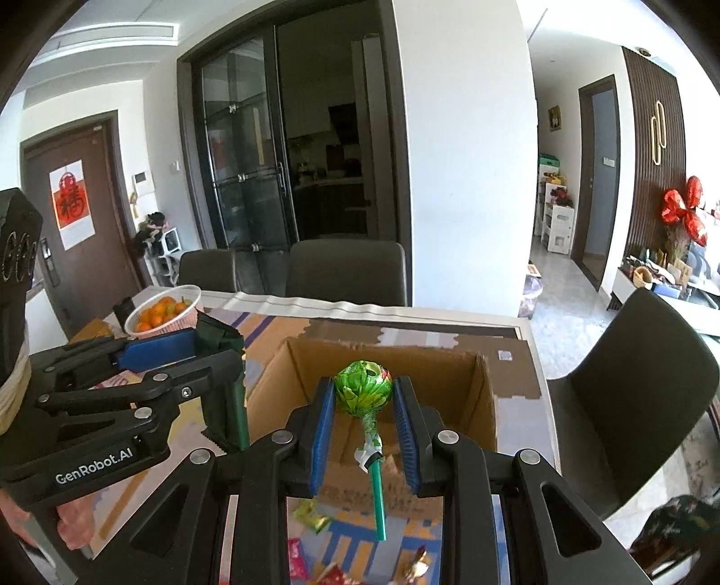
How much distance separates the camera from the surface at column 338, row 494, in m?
0.23
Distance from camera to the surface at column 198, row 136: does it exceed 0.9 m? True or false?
True
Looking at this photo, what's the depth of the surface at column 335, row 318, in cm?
64
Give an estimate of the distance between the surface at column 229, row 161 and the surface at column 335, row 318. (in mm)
1592
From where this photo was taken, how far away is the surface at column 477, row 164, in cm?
103
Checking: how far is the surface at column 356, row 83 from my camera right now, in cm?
117
